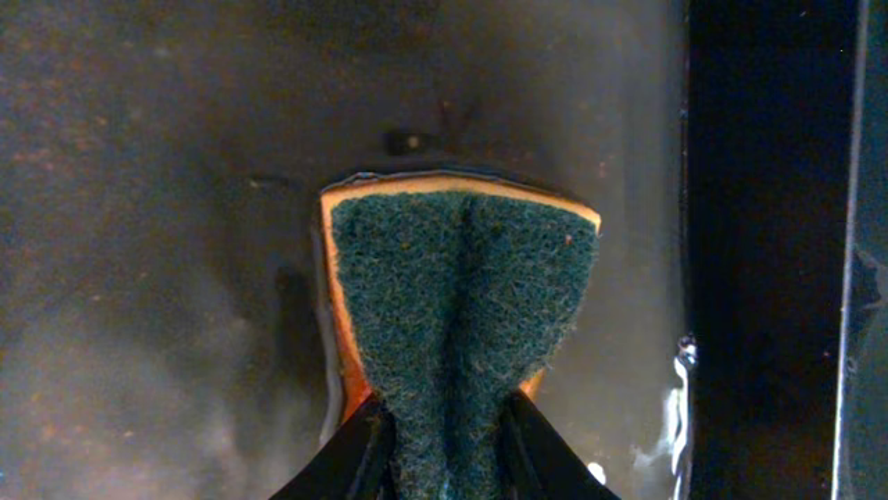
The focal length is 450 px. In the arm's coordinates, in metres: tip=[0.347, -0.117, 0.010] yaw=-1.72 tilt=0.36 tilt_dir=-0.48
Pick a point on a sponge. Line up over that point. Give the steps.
Sponge: pixel (465, 306)
Spot straight below the gripper: (444, 410)
Gap right in the image ≈ 0.004 m
Gap up in the image ≈ 0.024 m
Image right, in the arm's axes = (cos(yaw), sin(yaw)) = (cos(-1.72), sin(-1.72)) = (-0.149, -0.989)
Image up, in the arm's axes = (-sin(yaw), cos(yaw)) = (0.989, -0.149)
Move = gap right × image right + gap up × image up = 0.004 × (-0.149, -0.989) + 0.024 × (0.989, -0.149) = (0.023, -0.008) m
Goal = tip + move = (0.347, -0.117) + (0.023, -0.008) = (0.370, -0.125) m
Length of the move = √(0.023² + (-0.008)²) = 0.024 m
Lined up before the move (within 0.02 m)? 0.024 ≥ 0.02, so no
